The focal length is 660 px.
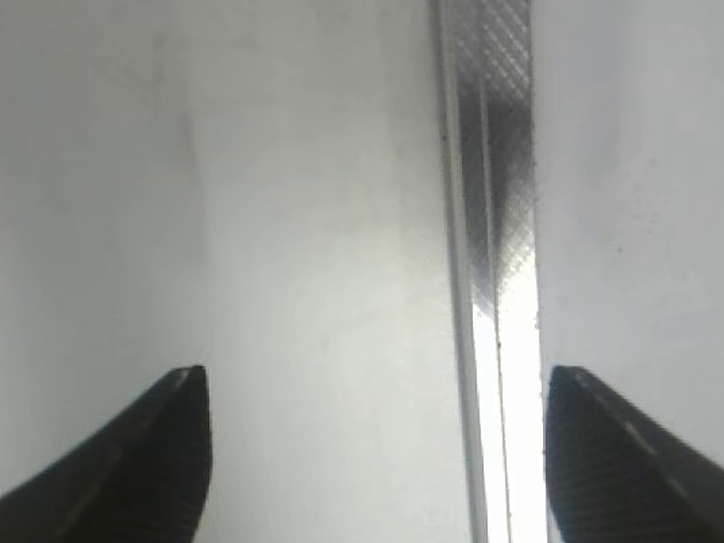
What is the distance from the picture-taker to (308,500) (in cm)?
16.8

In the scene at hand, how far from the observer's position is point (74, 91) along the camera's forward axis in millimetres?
142

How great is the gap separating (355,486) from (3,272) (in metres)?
0.098

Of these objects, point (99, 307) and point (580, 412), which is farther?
point (99, 307)

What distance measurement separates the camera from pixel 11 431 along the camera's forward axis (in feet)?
0.551

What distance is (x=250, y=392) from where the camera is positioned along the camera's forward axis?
16.1cm

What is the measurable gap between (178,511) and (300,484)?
66 mm

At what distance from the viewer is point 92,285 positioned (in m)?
0.155

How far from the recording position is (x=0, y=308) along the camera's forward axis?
158 millimetres

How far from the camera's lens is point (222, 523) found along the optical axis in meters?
0.172

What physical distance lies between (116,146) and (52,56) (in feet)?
0.074

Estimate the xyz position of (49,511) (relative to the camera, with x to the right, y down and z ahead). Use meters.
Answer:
(-0.035, 0.026, 0.075)

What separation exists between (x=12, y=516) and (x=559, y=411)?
0.079 meters

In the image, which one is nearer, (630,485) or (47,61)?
(630,485)

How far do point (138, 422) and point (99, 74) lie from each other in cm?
8.1

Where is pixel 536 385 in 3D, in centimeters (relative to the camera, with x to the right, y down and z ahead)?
(4.0, 2.6, 15.4)

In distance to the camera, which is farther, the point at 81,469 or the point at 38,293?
the point at 38,293

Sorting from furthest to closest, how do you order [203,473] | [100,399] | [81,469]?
[100,399]
[203,473]
[81,469]

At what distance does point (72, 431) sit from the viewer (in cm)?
16.7

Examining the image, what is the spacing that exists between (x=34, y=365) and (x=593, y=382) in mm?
128

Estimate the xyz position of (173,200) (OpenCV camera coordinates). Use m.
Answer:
(-0.042, -0.016, 0.148)

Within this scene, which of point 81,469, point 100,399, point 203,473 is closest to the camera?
point 81,469

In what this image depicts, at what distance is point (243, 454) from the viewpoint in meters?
0.166
